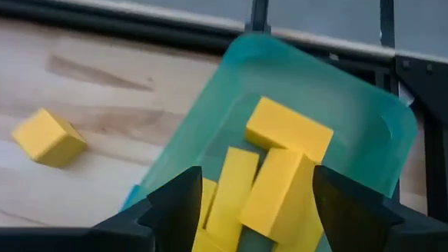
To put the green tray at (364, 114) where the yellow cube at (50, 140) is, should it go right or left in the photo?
left
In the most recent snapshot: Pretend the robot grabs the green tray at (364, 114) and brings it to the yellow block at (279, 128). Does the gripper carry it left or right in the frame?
left
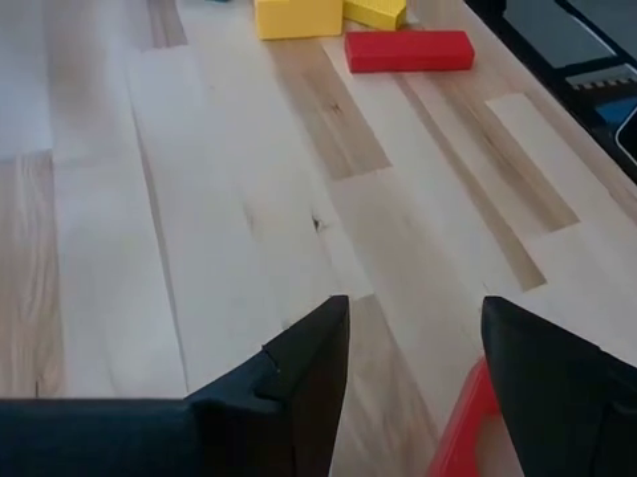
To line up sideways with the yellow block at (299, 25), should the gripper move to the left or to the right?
left
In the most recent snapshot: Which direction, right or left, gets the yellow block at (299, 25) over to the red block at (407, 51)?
right
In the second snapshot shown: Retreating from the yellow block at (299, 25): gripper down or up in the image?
down
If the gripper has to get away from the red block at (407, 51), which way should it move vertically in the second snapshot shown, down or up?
down
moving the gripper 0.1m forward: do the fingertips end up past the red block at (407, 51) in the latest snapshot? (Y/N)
N
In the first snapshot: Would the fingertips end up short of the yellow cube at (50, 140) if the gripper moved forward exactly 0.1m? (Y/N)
N
